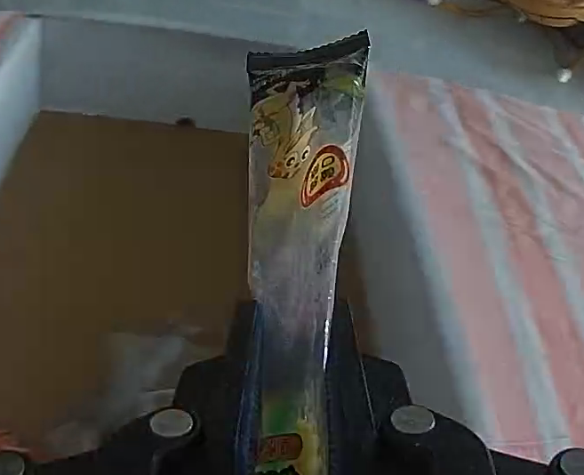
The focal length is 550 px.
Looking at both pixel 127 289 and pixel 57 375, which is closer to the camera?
pixel 57 375

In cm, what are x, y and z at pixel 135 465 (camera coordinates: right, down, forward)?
(-2.1, 3.2, 7.0)

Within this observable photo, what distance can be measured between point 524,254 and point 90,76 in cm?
43.6

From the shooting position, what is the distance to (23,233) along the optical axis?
36.9 centimetres

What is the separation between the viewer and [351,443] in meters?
0.08

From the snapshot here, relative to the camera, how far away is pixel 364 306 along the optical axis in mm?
410

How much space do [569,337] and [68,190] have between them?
0.43m

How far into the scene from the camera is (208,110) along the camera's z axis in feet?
1.62

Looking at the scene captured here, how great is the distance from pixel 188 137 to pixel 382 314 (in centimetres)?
23.7

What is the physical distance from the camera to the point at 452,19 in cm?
224.4

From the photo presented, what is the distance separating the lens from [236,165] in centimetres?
47.6

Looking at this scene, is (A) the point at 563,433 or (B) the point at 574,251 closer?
(A) the point at 563,433

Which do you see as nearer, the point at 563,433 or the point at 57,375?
the point at 57,375

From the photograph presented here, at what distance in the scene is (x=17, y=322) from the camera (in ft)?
1.06

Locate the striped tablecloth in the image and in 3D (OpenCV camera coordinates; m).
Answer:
[567,241], at (0.282, 0.010, 0.513)

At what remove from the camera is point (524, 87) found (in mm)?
1918

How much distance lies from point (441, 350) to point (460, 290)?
12.1 centimetres

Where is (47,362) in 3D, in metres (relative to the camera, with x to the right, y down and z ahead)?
(-0.150, 0.080, 0.310)
